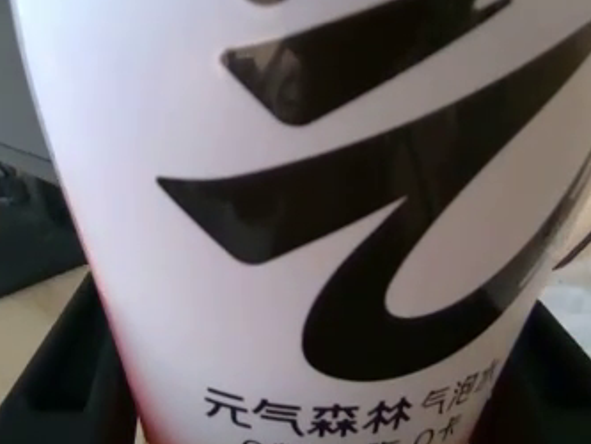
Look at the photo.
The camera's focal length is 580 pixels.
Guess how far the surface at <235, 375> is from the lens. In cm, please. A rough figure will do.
7 cm.
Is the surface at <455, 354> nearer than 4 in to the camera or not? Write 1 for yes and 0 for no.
1
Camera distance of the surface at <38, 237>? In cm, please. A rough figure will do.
56 cm.
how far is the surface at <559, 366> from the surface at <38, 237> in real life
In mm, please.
554 mm.
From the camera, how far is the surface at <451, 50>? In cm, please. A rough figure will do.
5 cm.
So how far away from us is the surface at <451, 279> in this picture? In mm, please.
60 mm.
